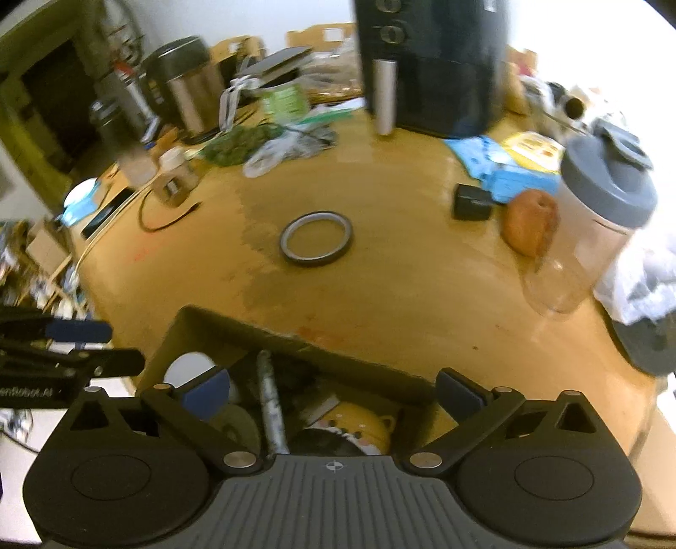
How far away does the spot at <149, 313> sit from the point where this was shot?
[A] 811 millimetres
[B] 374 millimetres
[B]

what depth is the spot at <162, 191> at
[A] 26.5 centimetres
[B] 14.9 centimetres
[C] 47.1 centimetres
[C]

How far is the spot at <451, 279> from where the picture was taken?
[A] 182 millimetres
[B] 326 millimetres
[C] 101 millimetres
[B]

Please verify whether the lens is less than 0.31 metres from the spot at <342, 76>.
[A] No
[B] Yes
[A]

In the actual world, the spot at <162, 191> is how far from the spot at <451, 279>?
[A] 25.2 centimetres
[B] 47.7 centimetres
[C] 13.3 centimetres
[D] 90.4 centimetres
[B]

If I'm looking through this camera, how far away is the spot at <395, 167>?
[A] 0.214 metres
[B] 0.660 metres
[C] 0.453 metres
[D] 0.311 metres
[C]

